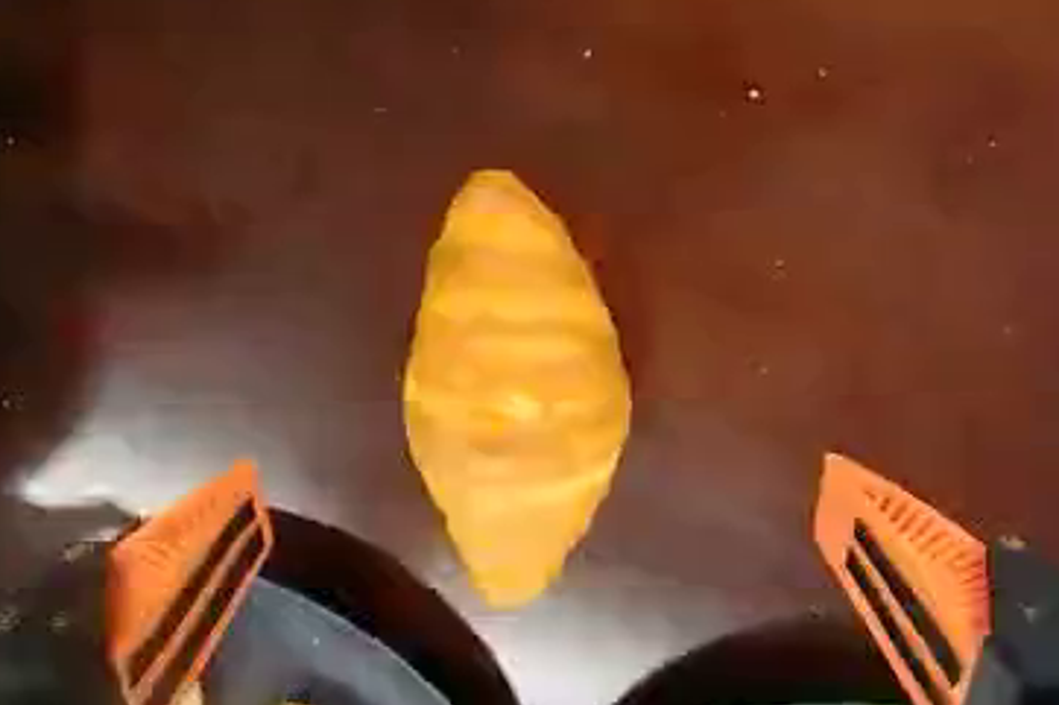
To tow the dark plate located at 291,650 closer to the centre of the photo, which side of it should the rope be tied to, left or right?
right
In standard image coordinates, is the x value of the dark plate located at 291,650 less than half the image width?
yes
